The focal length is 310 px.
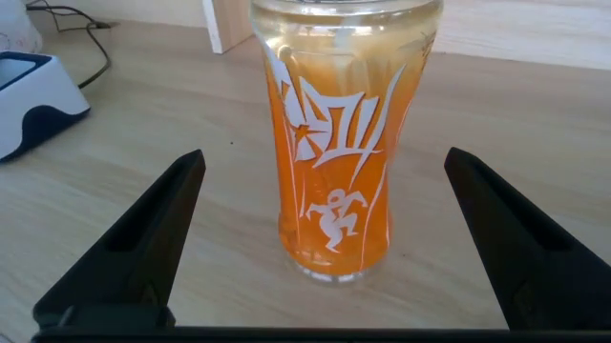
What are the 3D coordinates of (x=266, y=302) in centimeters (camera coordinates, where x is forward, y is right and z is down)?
(18.7, -2.3, 7.8)

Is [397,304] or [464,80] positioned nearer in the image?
[397,304]

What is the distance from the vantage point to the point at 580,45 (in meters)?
0.366

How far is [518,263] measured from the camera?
81mm

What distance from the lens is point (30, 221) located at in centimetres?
24.6

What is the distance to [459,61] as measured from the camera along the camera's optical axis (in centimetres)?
41.1

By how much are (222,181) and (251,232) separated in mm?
63

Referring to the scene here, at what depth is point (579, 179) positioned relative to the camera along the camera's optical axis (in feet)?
0.815

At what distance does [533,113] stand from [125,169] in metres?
0.405

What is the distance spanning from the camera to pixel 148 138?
0.322 metres

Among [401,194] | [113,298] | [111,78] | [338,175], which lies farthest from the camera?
[111,78]

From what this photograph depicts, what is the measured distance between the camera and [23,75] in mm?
302

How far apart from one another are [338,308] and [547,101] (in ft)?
1.064

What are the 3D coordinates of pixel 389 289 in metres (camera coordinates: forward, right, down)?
(0.189, 0.051, 0.071)

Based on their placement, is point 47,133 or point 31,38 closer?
point 47,133

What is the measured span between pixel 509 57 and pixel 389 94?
39.9 cm

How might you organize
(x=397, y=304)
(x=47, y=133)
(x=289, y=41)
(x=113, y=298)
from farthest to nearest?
1. (x=47, y=133)
2. (x=397, y=304)
3. (x=289, y=41)
4. (x=113, y=298)

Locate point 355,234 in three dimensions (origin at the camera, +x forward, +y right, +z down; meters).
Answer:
(0.161, 0.026, 0.032)

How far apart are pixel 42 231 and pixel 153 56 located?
339mm

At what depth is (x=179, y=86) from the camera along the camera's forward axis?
0.406 meters

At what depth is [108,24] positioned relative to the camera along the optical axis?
25.12 inches

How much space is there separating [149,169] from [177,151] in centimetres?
3.1

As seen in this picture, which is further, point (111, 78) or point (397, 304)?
point (111, 78)
